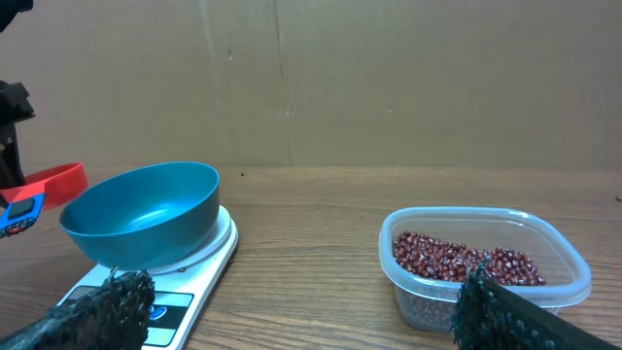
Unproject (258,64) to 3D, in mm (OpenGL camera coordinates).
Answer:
(-93, 201, -582)

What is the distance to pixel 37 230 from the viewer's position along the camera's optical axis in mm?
498

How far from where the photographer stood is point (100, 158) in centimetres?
74.9

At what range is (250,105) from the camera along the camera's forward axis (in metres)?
0.62

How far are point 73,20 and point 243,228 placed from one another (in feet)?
1.81

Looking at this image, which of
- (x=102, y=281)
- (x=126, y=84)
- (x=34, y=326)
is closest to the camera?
(x=34, y=326)

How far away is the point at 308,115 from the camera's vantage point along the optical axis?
1.983ft

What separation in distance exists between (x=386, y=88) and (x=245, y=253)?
0.37 metres

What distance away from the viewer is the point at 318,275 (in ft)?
1.19

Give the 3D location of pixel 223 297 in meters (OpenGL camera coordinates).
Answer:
(-0.094, -0.135, -0.344)

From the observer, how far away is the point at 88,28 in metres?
0.62

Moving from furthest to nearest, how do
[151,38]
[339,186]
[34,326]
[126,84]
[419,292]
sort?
[126,84] → [151,38] → [339,186] → [419,292] → [34,326]

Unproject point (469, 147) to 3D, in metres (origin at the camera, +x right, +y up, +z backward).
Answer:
(0.293, 0.047, -0.571)

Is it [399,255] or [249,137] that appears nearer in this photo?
[399,255]

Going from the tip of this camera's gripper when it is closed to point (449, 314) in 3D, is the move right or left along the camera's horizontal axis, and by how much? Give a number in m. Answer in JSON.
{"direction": "right", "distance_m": 0.115}

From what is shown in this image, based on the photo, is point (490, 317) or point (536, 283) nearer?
point (490, 317)

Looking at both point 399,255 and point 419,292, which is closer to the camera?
point 419,292

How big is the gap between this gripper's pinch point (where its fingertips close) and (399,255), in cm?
22.2

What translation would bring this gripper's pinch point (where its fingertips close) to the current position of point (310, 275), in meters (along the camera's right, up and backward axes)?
(0.002, -0.083, -0.269)

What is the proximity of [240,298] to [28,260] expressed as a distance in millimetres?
325

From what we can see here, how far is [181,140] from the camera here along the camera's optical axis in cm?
68.3

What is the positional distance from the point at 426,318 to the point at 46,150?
0.92 m

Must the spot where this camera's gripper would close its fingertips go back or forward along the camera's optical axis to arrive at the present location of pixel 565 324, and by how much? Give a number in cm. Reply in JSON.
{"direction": "back", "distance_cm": 3.0}

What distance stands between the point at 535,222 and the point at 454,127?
294mm

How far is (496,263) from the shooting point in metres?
0.31

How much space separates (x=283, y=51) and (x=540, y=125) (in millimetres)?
463

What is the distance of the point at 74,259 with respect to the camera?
425mm
